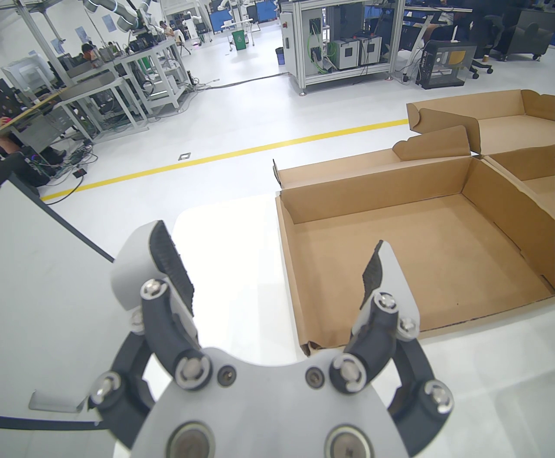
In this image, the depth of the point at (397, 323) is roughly 72 mm.
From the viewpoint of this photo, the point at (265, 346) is 245 mm away.
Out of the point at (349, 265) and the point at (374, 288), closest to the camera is the point at (374, 288).
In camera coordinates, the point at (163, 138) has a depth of 2319 mm.
